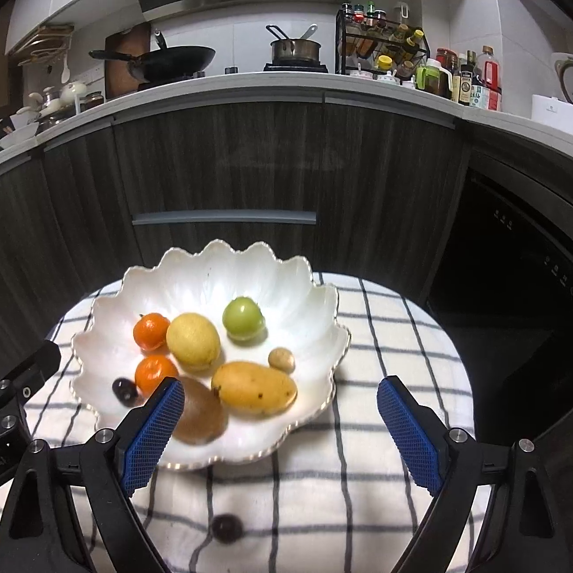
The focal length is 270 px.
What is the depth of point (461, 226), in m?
0.61
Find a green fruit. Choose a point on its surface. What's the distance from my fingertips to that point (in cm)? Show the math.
Where the fingertips would meet: pixel (282, 378), depth: about 12.9 cm
Green fruit: pixel (243, 319), depth: about 28.8 cm
Forward = object depth - fingertip depth = 28.8 - 12.9 = 15.9 cm
Right of the fingertips: about -4.1 cm
Down from the fingertips: about -1.9 cm
Total distance = sqrt(forward^2 + right^2 + down^2) = sqrt(15.9^2 + (-4.1)^2 + (-1.9)^2) = 16.5 cm
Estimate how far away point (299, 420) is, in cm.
19.0
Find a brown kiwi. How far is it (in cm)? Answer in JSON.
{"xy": [203, 420], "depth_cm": 20.0}
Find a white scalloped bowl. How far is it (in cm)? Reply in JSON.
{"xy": [299, 309], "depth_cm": 31.8}
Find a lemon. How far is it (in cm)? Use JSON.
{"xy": [191, 335], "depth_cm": 25.6}
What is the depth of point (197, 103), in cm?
53.7
